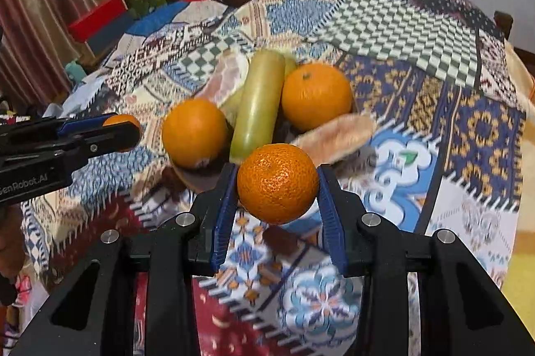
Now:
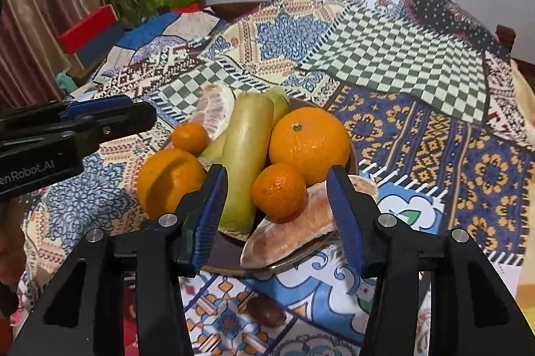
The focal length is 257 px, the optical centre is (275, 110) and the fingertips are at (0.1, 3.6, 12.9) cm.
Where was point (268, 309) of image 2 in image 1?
[283, 238]
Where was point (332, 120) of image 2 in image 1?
[337, 73]
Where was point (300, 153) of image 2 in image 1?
[309, 96]
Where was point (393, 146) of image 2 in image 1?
[390, 100]
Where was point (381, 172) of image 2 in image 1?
[380, 120]
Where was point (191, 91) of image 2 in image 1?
[207, 61]
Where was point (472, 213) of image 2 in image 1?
[466, 159]
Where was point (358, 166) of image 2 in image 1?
[359, 114]
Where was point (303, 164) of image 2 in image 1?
[312, 107]
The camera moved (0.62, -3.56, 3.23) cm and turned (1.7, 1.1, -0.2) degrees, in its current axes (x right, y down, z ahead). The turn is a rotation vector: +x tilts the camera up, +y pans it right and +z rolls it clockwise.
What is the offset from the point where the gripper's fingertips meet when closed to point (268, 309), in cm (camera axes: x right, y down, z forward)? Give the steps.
Same point in image 1: (283, 238)
Lens distortion: too large to triangulate
Estimated depth ≈ 13.3 cm
Right of the camera ≈ -0.4 cm
Down from the camera ≈ 13.3 cm
From the fingertips = (right, down, depth) − fingertips = (-0.4, 13.3, 13.3) − (0.1, 3.6, 12.9) = (-0.5, 9.7, 0.4) cm
Between the fingers? no
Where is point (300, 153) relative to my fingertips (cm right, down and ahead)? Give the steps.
Same point in image 1: (309, 96)
Lens distortion: small
With the camera's turn undone = (309, 96) rotated by (-1.7, -1.1, 0.2) degrees = (304, 104)
Parallax in y = 104 − 153 = -49 px
Pixels from centre = 104 − 110 = -6 px
Depth = (focal length × move down − pixels from centre × move ahead) / parallax = (257 × (-3.56) − (-6) × 3.23) / (-49) = (-914.92 − (-19.38)) / (-49) = -895.54 / (-49) = 18.3 cm
Right of the camera = (x − centre x) × depth / focal length = (300 − 275) × 18.3 / 257 = 1.8 cm
Down from the camera = (y − centre y) × depth / focal length = (153 − 110) × 18.3 / 257 = 3.1 cm
From the fingertips = (right, down, depth) − fingertips = (1.8, 3.1, 18.3) − (0.1, 3.6, 12.9) = (1.7, -0.5, 5.4) cm
Between the fingers? no
